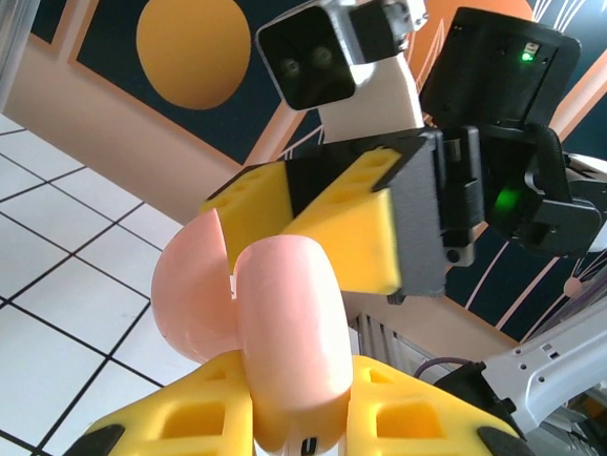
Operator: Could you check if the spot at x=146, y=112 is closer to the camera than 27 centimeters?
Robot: no
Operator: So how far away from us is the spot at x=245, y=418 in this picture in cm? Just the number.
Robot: 6.5
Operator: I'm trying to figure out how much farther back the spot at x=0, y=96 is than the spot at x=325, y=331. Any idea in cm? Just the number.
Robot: 58.0
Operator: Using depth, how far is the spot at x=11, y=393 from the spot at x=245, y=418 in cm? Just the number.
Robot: 32.5
